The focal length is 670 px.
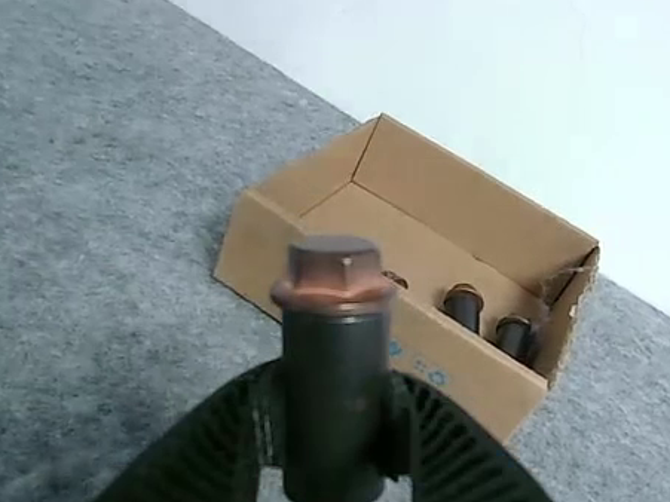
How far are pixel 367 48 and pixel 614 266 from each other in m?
0.232

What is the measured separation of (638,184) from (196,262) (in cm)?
28.2

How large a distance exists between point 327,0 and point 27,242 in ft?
0.960

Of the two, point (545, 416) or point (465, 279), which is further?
point (465, 279)

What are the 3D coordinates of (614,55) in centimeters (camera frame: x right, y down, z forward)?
(17.0, -11.9, 40.2)

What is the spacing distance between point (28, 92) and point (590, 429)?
34.7cm

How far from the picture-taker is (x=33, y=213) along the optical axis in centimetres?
30.7

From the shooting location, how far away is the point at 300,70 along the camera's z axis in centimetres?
52.0

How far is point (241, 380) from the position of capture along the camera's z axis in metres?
0.116

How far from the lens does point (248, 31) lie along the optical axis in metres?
0.532

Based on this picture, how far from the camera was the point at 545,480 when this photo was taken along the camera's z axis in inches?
11.28

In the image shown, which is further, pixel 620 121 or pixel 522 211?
pixel 620 121

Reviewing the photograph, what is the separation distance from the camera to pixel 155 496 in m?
0.089

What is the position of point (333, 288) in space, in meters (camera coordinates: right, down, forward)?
(0.000, 0.006, 0.111)

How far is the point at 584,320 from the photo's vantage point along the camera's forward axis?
15.68 inches

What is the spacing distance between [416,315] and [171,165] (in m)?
0.178

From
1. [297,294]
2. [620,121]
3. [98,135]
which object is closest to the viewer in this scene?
[297,294]

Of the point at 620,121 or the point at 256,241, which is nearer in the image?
the point at 256,241

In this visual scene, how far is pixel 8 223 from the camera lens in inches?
11.68

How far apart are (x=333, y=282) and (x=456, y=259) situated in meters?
0.297

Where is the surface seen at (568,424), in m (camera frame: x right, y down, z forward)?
(0.113, 0.084, 0.320)

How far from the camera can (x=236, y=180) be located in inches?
15.20

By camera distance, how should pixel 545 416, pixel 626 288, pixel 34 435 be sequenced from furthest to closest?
pixel 626 288 > pixel 545 416 > pixel 34 435
